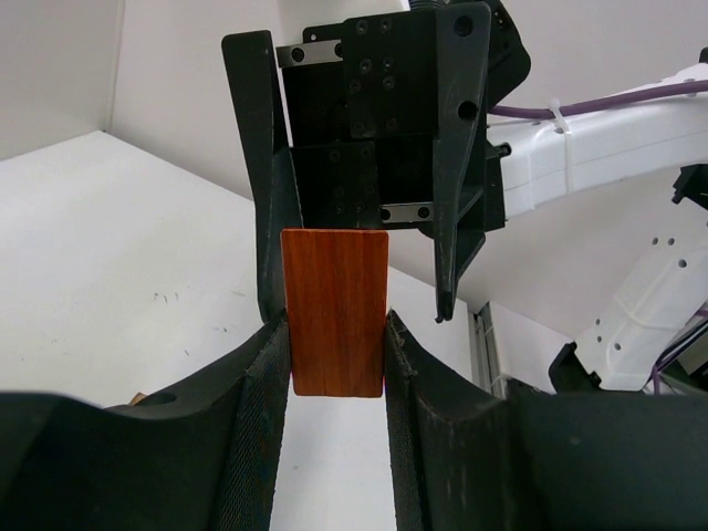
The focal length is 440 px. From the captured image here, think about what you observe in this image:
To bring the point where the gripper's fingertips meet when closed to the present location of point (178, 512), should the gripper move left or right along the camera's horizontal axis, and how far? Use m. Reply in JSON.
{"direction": "left", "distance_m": 0.019}

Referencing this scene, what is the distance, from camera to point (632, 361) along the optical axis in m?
0.411

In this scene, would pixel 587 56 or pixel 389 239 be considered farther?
pixel 389 239

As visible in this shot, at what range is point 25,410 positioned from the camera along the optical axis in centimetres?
3.4

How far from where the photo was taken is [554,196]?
302 millimetres

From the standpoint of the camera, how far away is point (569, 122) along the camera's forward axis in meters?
0.291

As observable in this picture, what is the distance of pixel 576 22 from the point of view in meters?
0.551

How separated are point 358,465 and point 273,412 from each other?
346mm

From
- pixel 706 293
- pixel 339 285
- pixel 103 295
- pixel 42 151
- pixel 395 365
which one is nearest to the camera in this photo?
pixel 395 365

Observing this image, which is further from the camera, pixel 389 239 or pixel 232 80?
pixel 389 239

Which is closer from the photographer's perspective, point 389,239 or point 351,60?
point 351,60

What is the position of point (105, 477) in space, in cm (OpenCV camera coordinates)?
(-2.6, 2.2, 4.5)

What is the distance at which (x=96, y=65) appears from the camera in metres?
0.646

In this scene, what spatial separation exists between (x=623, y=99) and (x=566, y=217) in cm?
42.3

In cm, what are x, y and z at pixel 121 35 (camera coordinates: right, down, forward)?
(-35.9, -36.0, 66.2)

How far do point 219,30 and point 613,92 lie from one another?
563 millimetres

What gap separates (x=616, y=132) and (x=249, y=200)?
0.572 m

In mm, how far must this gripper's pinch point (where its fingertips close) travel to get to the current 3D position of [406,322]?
503

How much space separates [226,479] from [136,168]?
708mm

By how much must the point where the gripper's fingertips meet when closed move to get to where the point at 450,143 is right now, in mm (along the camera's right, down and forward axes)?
(43, -64, 15)

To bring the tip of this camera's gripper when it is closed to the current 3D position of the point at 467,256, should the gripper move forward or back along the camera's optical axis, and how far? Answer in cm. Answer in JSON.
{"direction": "forward", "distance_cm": 4.3}

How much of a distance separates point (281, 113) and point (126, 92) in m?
0.665

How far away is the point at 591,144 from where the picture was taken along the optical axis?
0.944 ft

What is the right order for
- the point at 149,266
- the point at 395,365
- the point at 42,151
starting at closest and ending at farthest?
the point at 395,365
the point at 149,266
the point at 42,151

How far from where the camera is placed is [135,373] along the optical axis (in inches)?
15.89

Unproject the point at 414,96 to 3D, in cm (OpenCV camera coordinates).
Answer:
(2.6, -7.6, 19.0)

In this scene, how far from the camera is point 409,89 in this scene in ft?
0.620
